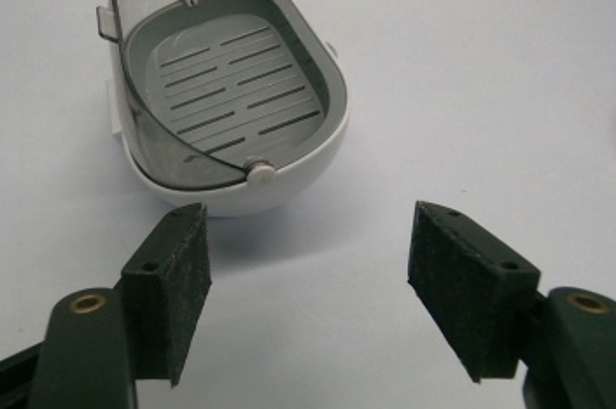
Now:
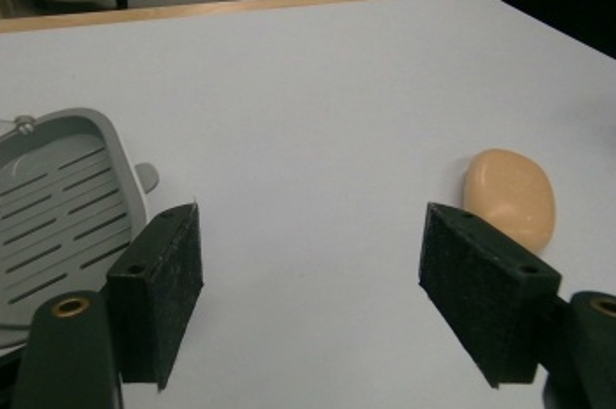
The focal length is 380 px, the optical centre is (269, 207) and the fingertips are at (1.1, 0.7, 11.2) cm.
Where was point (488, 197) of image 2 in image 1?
out of view
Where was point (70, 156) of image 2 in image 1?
[233, 33]
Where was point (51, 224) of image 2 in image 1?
[220, 93]
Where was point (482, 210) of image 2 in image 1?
out of view
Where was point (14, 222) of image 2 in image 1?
[180, 90]
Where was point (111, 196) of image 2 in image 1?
[284, 70]
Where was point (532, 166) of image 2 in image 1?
out of view
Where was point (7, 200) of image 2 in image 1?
[169, 70]
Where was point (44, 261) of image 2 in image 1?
[218, 125]
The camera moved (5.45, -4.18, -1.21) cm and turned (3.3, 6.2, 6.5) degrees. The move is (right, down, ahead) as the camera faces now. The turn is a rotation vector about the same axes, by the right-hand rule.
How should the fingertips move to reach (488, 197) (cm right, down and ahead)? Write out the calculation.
Match in image 1: out of view, so can't triangulate
Depth ≈ 24.3 cm
Right of the camera = (x - centre x) * depth / focal length = (488 - 269) * 24.3 / 380 = 14.0 cm
Down from the camera = (y - centre y) * depth / focal length = (197 - 207) * 24.3 / 380 = -0.6 cm
From the fingertips = (right, down, depth) - fingertips = (14.0, -0.6, 24.3) - (1.1, 0.7, 11.2) = (12.9, -1.3, 13.1) cm
Between the fingers? no
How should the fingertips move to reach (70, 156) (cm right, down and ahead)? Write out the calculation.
Match in image 1: (233, 33)
Lens distortion: small
Corrected for the turn = (233, 33) rotated by (-3.3, -6.2, -6.5) degrees = (174, 63)
Shift in x = 174 - 70 = 104 px
Pixels from centre = 174 - 269 = -95 px
Depth = (focal length * move right - pixels from centre * move ahead) / shift = (380 * 5.45 - (-95) * (-1.21)) / 104 = (2071 - 114.95) / 104 = 1956.05 / 104 = 18.8 cm
Right of the camera = (x - centre x) * depth / focal length = (70 - 269) * 18.8 / 380 = -9.8 cm
Down from the camera = (y - centre y) * depth / focal length = (156 - 207) * 18.8 / 380 = -2.5 cm
From the fingertips = (right, down, depth) - fingertips = (-9.8, -2.5, 18.8) - (1.1, 0.7, 11.2) = (-10.9, -3.2, 7.6) cm
Between the fingers? no
